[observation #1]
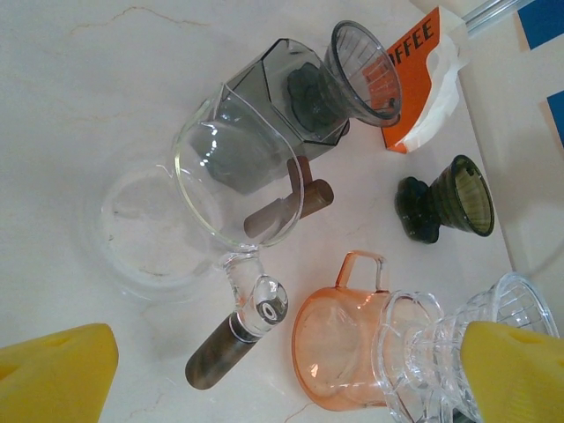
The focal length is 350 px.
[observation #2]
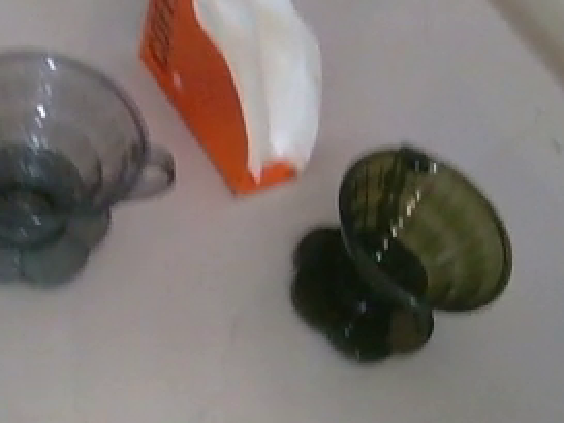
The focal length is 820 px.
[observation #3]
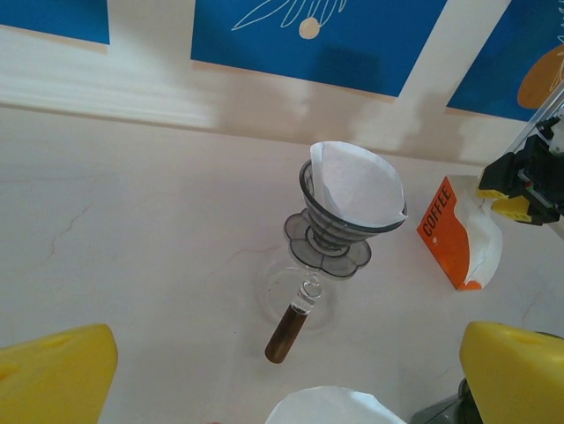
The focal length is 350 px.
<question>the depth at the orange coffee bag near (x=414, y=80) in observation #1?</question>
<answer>Maybe 0.434 metres.</answer>
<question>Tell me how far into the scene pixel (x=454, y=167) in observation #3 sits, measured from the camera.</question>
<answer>Pixel (x=454, y=167) in observation #3 sits about 0.836 metres away.</answer>
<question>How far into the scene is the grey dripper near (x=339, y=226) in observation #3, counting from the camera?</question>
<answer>It's about 0.290 metres away.</answer>
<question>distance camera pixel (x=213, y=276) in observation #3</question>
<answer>About 0.437 metres from the camera.</answer>
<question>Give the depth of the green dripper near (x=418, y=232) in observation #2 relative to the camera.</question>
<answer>It's roughly 0.501 metres from the lens.</answer>
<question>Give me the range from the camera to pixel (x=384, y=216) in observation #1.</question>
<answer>Approximately 0.434 metres.</answer>
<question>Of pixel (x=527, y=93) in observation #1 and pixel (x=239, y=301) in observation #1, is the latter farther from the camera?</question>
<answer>no</answer>
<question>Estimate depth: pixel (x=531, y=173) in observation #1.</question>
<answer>Roughly 0.702 metres.</answer>
